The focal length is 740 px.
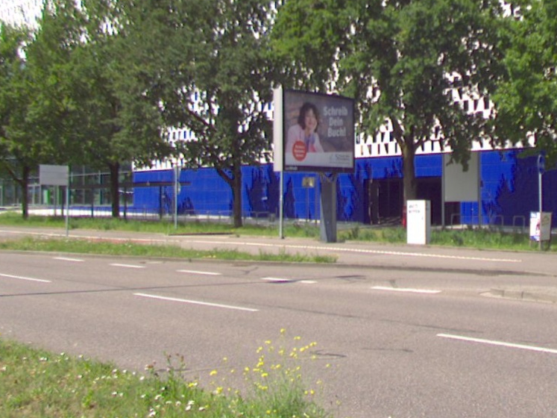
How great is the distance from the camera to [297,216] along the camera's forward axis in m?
55.1

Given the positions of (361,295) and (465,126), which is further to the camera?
(465,126)

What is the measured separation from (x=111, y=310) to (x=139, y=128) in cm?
3545

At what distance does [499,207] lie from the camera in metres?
43.6

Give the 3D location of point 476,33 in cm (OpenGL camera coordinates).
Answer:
(735, 633, -2684)

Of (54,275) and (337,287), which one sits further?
(54,275)

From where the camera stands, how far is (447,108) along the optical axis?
1189 inches

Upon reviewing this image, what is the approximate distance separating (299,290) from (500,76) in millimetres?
16562

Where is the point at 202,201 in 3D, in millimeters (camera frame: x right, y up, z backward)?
(-6105, 645, -62450)

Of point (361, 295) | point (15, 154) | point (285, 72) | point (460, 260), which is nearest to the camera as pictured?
point (361, 295)

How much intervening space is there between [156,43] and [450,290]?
1103 inches

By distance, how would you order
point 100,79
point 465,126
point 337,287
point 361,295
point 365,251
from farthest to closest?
point 100,79, point 465,126, point 365,251, point 337,287, point 361,295

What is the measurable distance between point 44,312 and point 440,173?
3826cm

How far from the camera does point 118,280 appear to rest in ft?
54.2

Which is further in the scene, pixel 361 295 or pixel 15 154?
pixel 15 154

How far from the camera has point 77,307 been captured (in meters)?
11.5

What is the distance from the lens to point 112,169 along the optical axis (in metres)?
47.1

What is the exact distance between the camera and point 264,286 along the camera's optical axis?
15.0m

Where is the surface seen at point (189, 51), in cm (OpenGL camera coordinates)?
(-412, 714, -3526)

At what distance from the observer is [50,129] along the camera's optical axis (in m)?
46.7

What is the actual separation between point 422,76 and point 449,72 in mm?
6313

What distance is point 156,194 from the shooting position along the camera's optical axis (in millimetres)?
66783

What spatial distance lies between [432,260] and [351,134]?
26.6 feet
